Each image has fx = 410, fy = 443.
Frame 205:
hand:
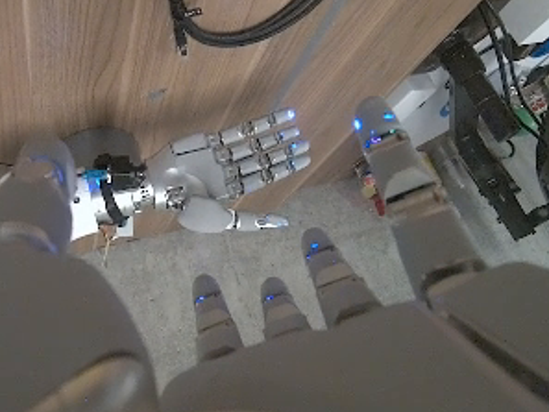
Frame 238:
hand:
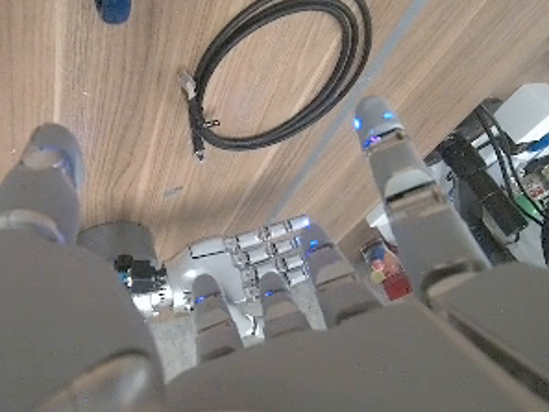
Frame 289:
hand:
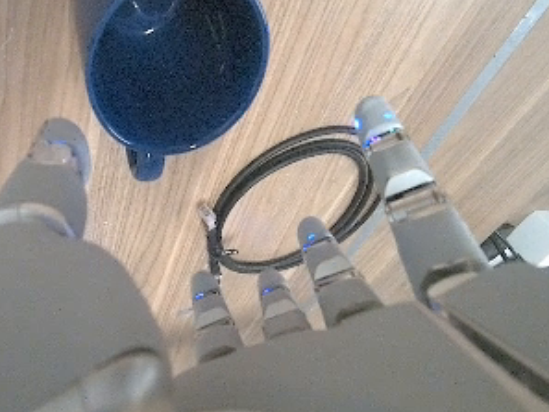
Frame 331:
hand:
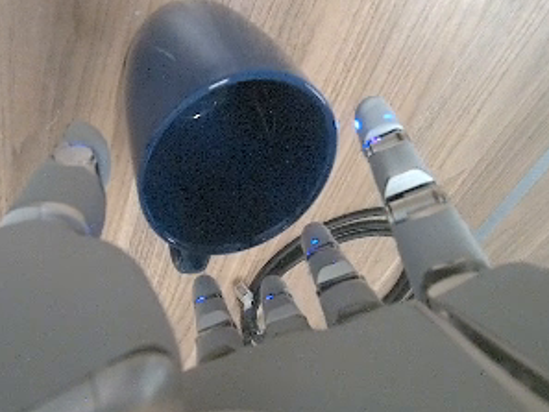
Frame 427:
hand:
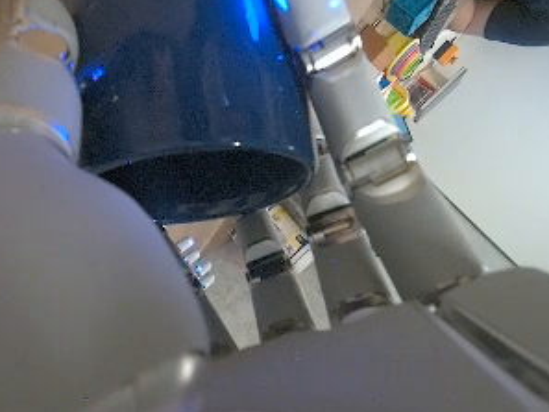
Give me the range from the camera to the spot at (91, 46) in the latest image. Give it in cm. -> Around 10.3 cm.
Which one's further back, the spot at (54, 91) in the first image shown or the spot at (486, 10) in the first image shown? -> The farther one is the spot at (486, 10) in the first image shown.
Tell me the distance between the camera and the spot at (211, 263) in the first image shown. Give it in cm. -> It's roughly 101.6 cm from the lens.
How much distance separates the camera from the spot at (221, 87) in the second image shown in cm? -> Its depth is about 43.4 cm.
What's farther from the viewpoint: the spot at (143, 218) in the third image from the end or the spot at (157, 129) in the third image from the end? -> Farther: the spot at (143, 218) in the third image from the end
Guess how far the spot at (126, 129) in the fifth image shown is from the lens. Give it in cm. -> Somewhere near 9.7 cm.
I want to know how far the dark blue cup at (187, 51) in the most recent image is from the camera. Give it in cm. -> 10.2 cm.
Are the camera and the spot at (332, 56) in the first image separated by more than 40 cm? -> yep
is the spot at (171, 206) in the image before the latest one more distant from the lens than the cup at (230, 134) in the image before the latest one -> nope
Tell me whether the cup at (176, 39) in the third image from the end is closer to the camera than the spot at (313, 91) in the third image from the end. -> yep
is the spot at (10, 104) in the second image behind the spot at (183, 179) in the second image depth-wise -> nope
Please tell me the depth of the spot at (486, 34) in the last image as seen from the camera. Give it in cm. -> 157.1 cm or so.
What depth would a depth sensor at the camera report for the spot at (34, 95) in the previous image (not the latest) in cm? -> It's roughly 20.9 cm from the lens.
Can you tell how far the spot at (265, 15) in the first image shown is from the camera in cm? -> Maybe 49.9 cm.
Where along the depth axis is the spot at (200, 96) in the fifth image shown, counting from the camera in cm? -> Depth: 10.0 cm.
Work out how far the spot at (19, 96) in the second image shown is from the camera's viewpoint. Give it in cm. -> Roughly 32.5 cm.
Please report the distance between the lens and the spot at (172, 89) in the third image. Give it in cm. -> That's 22.6 cm.
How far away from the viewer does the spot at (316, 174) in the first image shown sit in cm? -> Roughly 116.2 cm.
